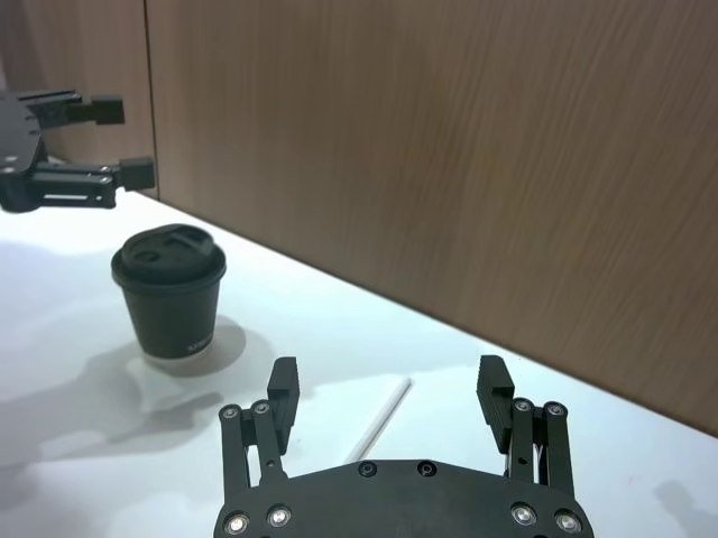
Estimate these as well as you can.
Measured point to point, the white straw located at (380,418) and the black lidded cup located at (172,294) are 20.1 centimeters apart.
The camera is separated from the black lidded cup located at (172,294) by 34.0 centimeters.
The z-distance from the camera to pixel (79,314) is 43.0 centimeters.
